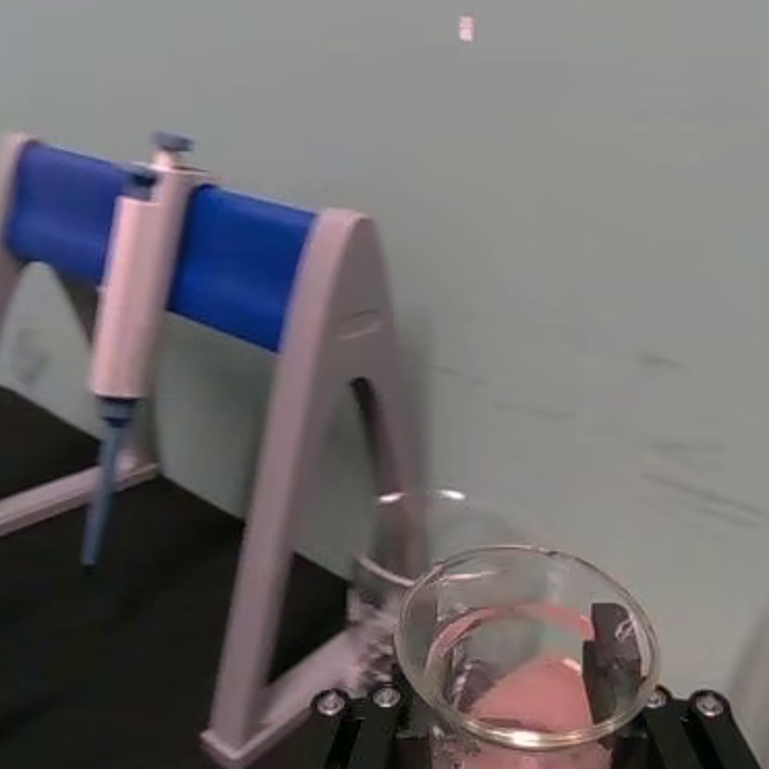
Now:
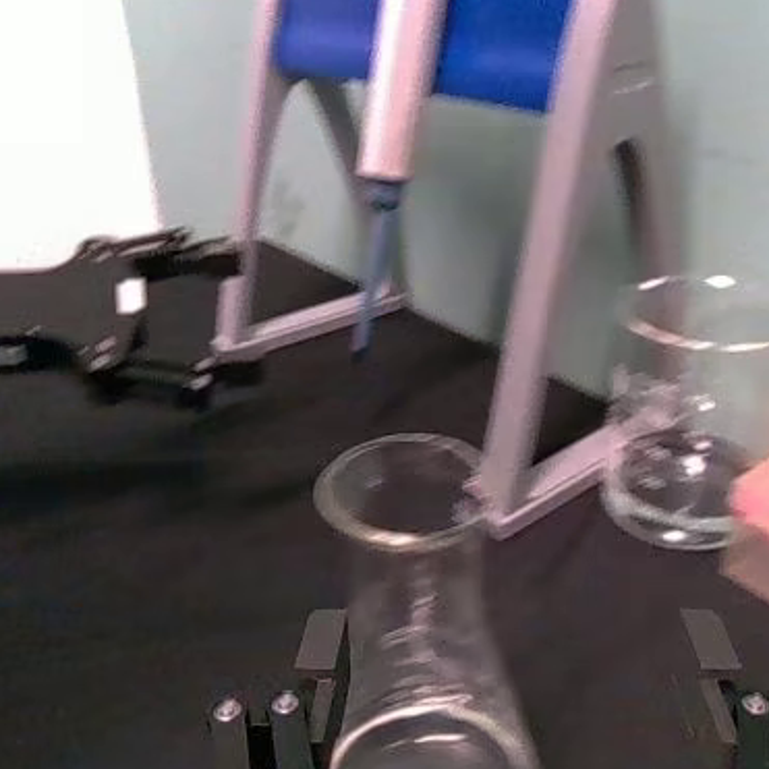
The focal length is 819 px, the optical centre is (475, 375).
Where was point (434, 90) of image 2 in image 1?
[169, 309]
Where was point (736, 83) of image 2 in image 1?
[465, 313]
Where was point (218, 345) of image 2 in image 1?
out of view
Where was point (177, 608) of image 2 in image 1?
out of view
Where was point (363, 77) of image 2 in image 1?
[99, 280]
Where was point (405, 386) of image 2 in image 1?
[147, 580]
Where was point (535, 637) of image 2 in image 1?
out of view
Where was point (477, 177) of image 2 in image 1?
[229, 358]
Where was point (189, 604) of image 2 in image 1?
out of view
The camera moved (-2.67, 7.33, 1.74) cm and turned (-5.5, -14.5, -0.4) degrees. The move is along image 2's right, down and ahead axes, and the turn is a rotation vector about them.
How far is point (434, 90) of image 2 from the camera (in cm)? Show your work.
Same point in image 1: (169, 309)
Lens distortion: small
Corrected for the turn = (169, 309) rotated by (5.5, 14.5, 0.4) degrees = (388, 234)
Disparity in y = 234 - 90 = 144 px
Pixels from centre = 234 - 375 = -141 px
Depth = (focal length × move down - pixels from centre × move ahead) / disparity = (819 × 7.33 - (-141) × 1.74) / 144 = (6003.27 - (-245.34)) / 144 = 6248.61 / 144 = 43.4 cm
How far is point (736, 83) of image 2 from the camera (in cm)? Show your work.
Same point in image 1: (465, 313)
Lens distortion: small
Corrected for the turn = (465, 313) rotated by (5.5, 14.5, 0.4) degrees = (678, 230)
Disparity in y = 230 - 83 = 147 px
Pixels from centre = 230 - 375 = -145 px
Depth = (focal length × move down - pixels from centre × move ahead) / disparity = (819 × 7.33 - (-145) × 1.74) / 147 = (6003.27 - (-252.3)) / 147 = 6255.57 / 147 = 42.6 cm
